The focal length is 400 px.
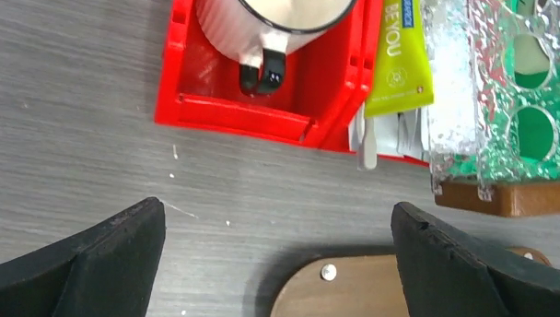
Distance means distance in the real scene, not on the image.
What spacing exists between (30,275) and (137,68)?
236 millimetres

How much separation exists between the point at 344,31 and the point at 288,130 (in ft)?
0.251

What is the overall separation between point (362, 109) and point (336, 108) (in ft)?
0.060

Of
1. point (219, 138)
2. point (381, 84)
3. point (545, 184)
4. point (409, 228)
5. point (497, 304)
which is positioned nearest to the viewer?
point (497, 304)

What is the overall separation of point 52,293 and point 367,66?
0.229 m

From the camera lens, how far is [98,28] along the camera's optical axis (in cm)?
27.7

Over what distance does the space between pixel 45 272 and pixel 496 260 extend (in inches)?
3.64

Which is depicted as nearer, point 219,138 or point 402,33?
point 402,33

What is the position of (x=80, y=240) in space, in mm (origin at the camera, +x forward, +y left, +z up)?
(99, 50, -20)

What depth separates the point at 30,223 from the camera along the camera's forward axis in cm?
26.3

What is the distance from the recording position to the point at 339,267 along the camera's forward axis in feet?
1.019

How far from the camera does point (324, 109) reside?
27.6 cm

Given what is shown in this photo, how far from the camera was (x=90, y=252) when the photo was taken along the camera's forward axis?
92mm

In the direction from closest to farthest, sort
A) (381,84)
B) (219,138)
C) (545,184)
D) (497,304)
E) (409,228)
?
1. (497,304)
2. (409,228)
3. (545,184)
4. (381,84)
5. (219,138)

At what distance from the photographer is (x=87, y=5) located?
0.902 ft

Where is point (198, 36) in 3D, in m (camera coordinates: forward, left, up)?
(0.297, 0.061, 0.091)

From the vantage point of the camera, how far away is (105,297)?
9.9cm

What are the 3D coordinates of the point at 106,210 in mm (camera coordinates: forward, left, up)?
(279, 122, -36)

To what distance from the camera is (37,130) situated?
26.4 cm

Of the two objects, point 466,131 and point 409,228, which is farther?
point 466,131

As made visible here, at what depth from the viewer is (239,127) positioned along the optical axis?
27.5cm

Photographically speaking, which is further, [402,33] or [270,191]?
[270,191]

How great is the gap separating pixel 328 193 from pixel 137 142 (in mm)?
158
